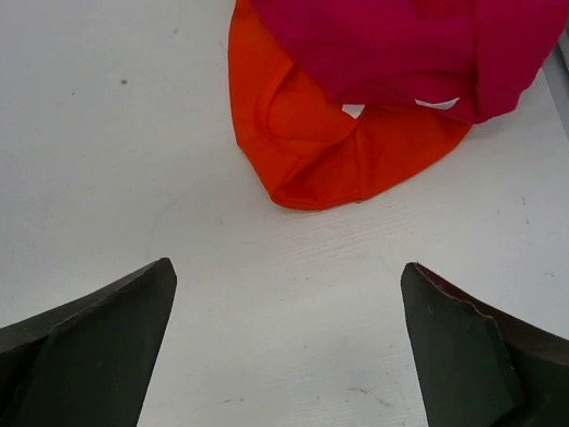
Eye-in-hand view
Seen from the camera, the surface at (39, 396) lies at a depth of 7.6 centimeters.
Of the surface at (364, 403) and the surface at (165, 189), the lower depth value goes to the surface at (364, 403).
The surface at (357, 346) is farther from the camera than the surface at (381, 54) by 5.7 centimeters.
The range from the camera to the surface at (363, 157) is 37.6 centimeters.
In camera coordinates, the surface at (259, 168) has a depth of 37.8 centimeters.
